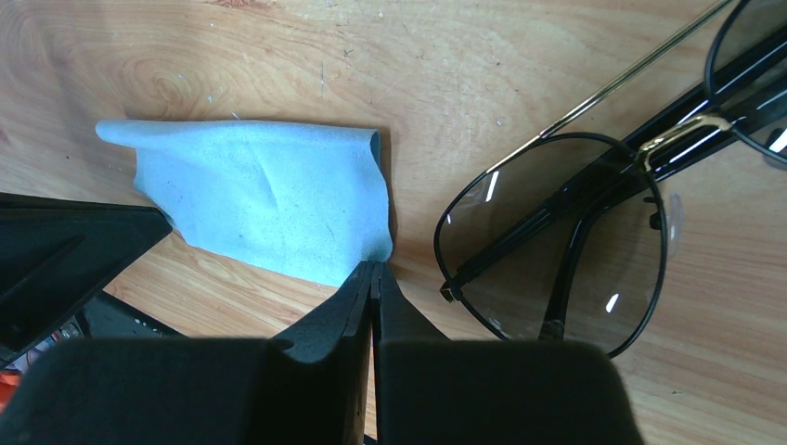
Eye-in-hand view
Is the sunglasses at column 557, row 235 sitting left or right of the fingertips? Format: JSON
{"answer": "right"}
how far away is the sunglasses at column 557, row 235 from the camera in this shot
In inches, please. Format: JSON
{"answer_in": 4.4}
